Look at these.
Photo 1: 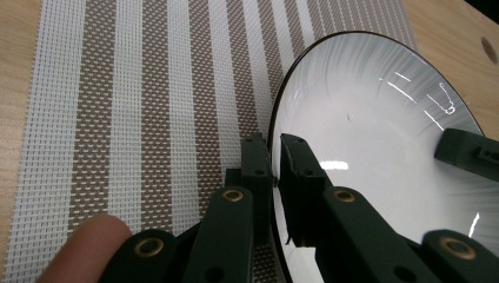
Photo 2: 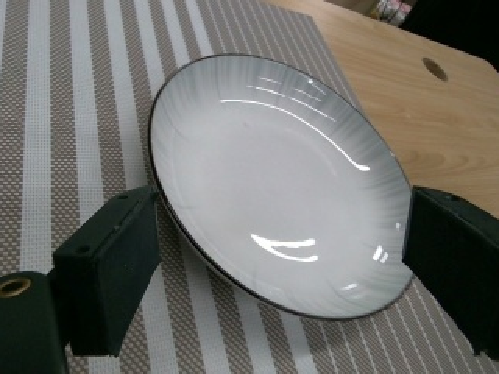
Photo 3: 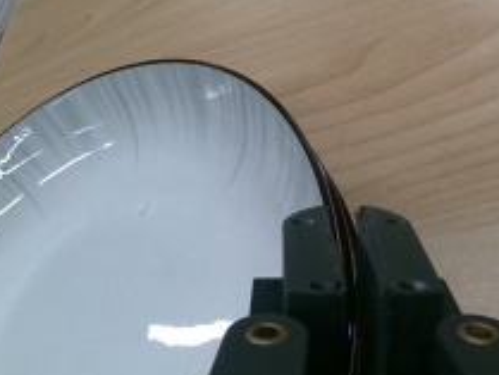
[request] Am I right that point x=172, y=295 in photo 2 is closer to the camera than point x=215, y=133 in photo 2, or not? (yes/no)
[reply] yes
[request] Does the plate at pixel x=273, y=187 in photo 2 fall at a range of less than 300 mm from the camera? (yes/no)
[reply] yes
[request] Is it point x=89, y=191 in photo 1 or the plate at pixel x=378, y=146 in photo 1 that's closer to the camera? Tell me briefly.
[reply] Closer: point x=89, y=191 in photo 1
